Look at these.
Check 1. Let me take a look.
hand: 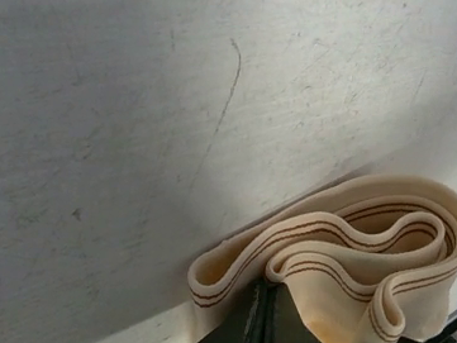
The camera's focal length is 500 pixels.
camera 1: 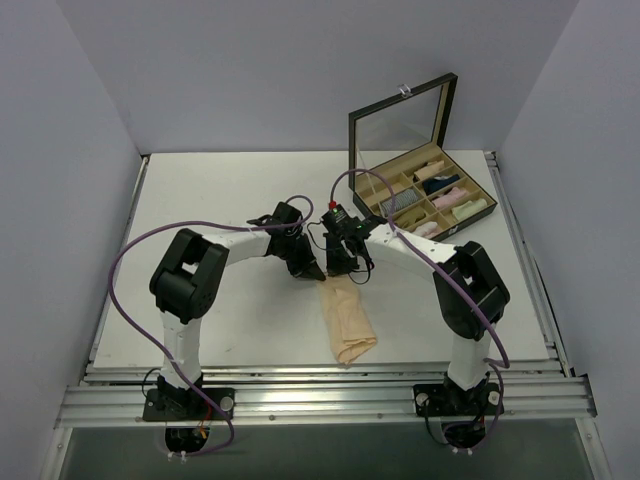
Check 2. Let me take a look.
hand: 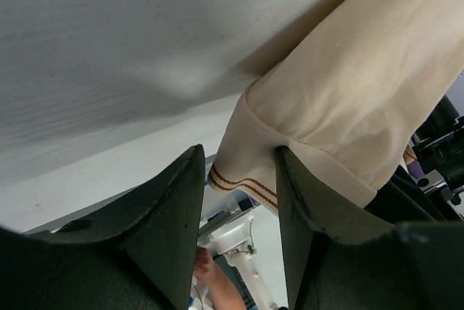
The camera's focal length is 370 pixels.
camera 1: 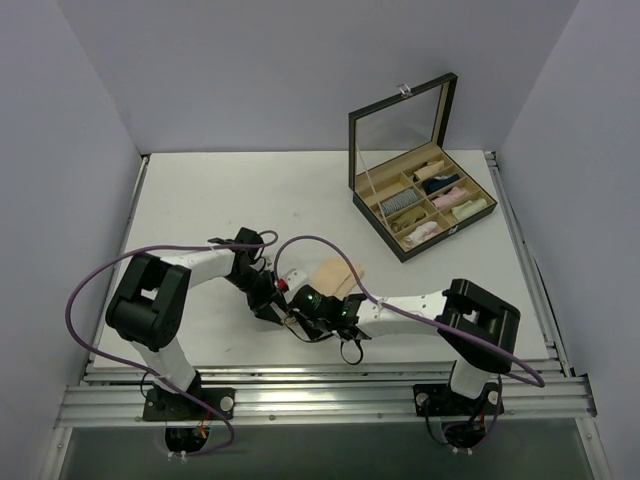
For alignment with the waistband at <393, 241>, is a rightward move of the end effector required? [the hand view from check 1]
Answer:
yes
